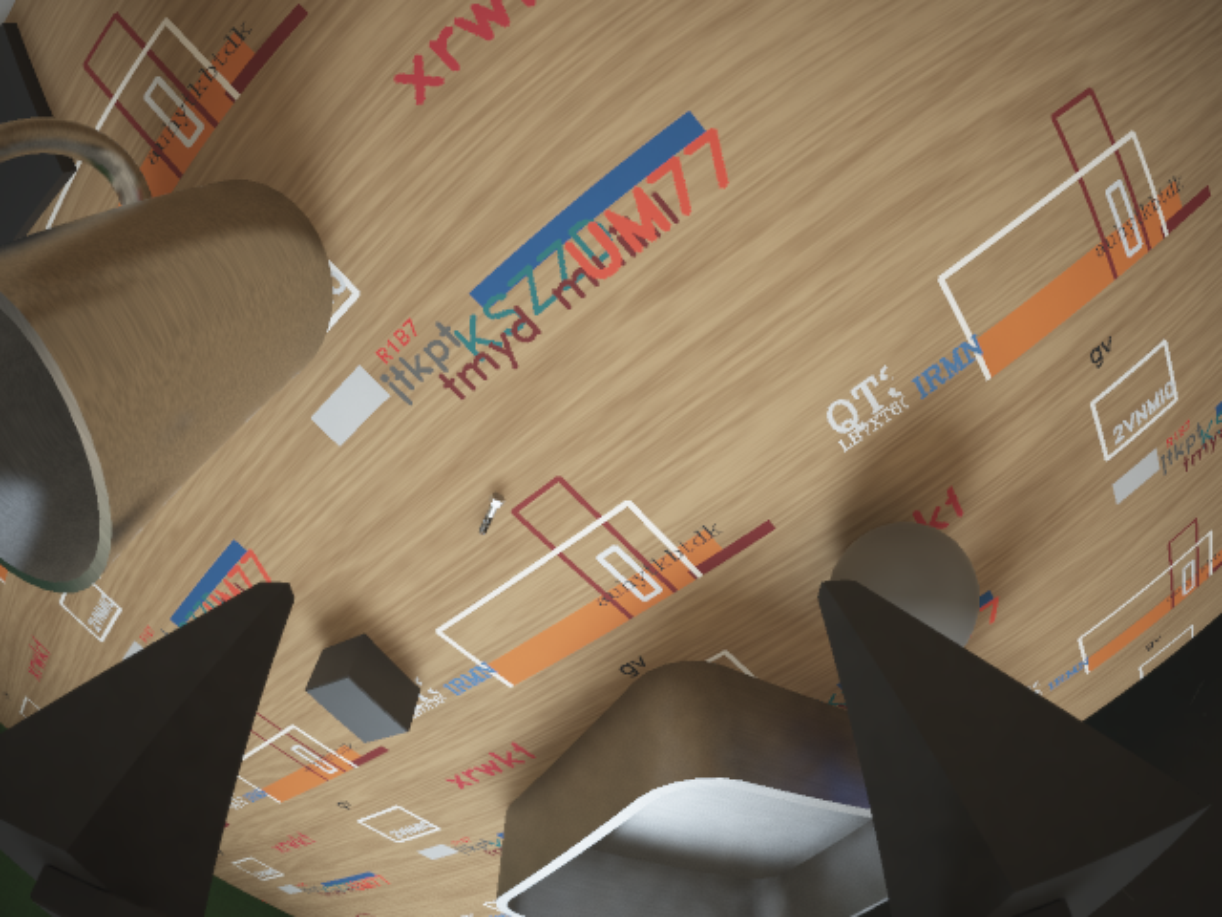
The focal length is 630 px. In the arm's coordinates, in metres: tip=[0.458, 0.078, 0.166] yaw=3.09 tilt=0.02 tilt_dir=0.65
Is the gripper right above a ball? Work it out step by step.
Ball: pixel (917, 575)
Going straight down, the gripper lands at: (574, 372)
Gap right in the image ≈ 0.108 m
Gap up in the image ≈ -0.051 m
Image right, in the arm's axes = (cos(yaw), sin(yaw)) = (cos(3.09), sin(3.09)) = (-0.999, 0.052)
Image up, in the arm's axes = (-sin(yaw), cos(yaw)) = (-0.052, -0.999)
Move = gap right × image right + gap up × image up = 0.108 × (-0.999, 0.052) + (-0.051) × (-0.052, -0.999) = (-0.105, 0.057) m
Goal = tip + move = (0.458, 0.078) + (-0.105, 0.057) = (0.353, 0.135) m
Distance to move = √((-0.105)² + 0.057²) = 0.119 m
Lined up (within 0.02 m)? 0.119 ≥ 0.02, so no
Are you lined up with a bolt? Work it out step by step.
Bolt: pixel (491, 511)
Going straight down, the gripper lands at: (574, 372)
Gap right in the image ≈ -0.030 m
Gap up in the image ≈ -0.049 m
Image right, in the arm's axes = (cos(yaw), sin(yaw)) = (cos(3.09), sin(3.09)) = (-0.999, 0.052)
Image up, in the arm's axes = (-sin(yaw), cos(yaw)) = (-0.052, -0.999)
Move = gap right × image right + gap up × image up = -0.030 × (-0.999, 0.052) + (-0.049) × (-0.052, -0.999) = (0.033, 0.047) m
Goal = tip + move = (0.458, 0.078) + (0.033, 0.047) = (0.491, 0.125) m
Distance to move = √(0.033² + 0.047²) = 0.057 m
Lined up (within 0.02 m)? 0.057 ≥ 0.02, so no
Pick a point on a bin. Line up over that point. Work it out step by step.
Bin: pixel (705, 826)
Going straight down, the gripper lands at: (574, 372)
Gap right in the image ≈ 0.066 m
Gap up in the image ≈ -0.280 m
Image right, in the arm's axes = (cos(yaw), sin(yaw)) = (cos(3.09), sin(3.09)) = (-0.999, 0.052)
Image up, in the arm's axes = (-sin(yaw), cos(yaw)) = (-0.052, -0.999)
Move = gap right × image right + gap up × image up = 0.066 × (-0.999, 0.052) + (-0.280) × (-0.052, -0.999) = (-0.051, 0.283) m
Goal = tip + move = (0.458, 0.078) + (-0.051, 0.283) = (0.407, 0.361) m
Distance to move = √((-0.051)² + 0.283²) = 0.288 m
Lined up to begin with (within 0.02 m)? 0.288 ≥ 0.02, so no
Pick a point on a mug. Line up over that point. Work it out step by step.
Mug: pixel (138, 348)
Going straight down, the gripper lands at: (574, 372)
Gap right in the image ≈ -0.075 m
Gap up in the image ≈ 0.044 m
Image right, in the arm's axes = (cos(yaw), sin(yaw)) = (cos(3.09), sin(3.09)) = (-0.999, 0.052)
Image up, in the arm's axes = (-sin(yaw), cos(yaw)) = (-0.052, -0.999)
Move = gap right × image right + gap up × image up = -0.075 × (-0.999, 0.052) + 0.044 × (-0.052, -0.999) = (0.073, -0.048) m
Goal = tip + move = (0.458, 0.078) + (0.073, -0.048) = (0.531, 0.030) m
Distance to move = √(0.073² + (-0.048)²) = 0.087 m
Lined up to begin with (within 0.02 m)? 0.087 ≥ 0.02, so no
